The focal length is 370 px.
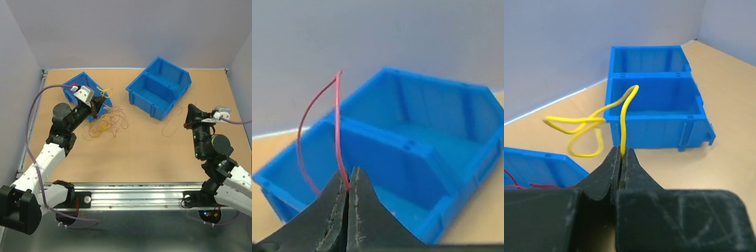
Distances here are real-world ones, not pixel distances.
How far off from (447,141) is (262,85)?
0.382 meters

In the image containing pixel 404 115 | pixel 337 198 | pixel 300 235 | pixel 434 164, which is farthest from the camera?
pixel 404 115

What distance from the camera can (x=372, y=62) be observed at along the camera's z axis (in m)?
0.686

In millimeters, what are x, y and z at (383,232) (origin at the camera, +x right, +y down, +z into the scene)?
(1, 24, 84)

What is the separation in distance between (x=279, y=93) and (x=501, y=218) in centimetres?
48.5

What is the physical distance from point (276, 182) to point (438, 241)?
0.757 ft

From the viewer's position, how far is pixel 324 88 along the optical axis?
0.721 m

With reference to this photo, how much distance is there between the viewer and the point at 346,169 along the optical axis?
0.622m

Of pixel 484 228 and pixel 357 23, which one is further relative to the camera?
pixel 357 23

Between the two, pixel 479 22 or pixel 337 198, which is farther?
pixel 479 22

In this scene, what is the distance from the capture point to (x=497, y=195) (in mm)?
515

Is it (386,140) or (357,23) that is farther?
(357,23)

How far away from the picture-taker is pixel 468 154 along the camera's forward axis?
58.6 cm

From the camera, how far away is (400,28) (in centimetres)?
64.2

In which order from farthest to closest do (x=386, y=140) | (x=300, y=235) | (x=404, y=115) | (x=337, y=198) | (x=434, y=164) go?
(x=404, y=115), (x=386, y=140), (x=434, y=164), (x=337, y=198), (x=300, y=235)

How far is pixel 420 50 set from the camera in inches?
26.21

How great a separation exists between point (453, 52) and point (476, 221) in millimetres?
310

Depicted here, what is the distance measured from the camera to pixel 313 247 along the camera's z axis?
0.073m

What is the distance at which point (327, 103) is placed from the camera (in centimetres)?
75.1

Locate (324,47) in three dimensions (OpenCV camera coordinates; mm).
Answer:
(-99, -144, 675)

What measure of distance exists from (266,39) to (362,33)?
17.9 cm

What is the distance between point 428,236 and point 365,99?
26.2cm

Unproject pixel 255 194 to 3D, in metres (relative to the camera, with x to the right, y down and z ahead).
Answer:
(-0.217, 0.121, 0.642)
